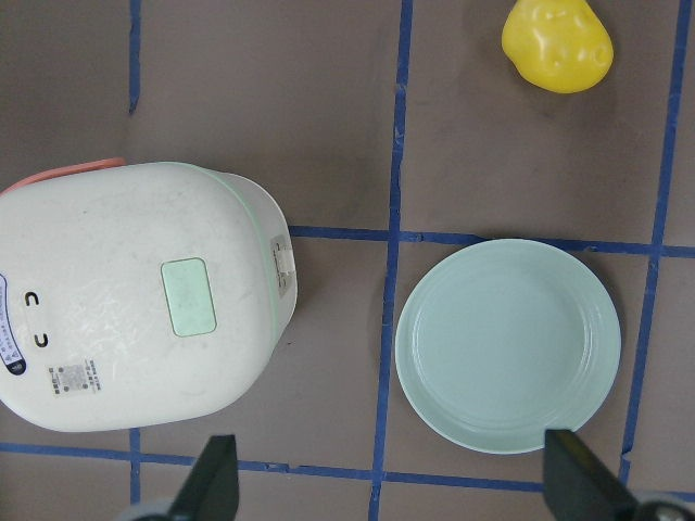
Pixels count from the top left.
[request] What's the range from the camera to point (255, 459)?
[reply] Approximately 0.506 m
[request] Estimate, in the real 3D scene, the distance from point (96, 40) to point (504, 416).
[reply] Approximately 0.519 m
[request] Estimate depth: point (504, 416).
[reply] Approximately 0.481 m
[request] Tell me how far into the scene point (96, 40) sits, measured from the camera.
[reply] Approximately 0.458 m
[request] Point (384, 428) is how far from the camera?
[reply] Approximately 0.495 m
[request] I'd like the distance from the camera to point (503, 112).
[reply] Approximately 0.449 m
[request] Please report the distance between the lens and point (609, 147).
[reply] Approximately 0.449 m
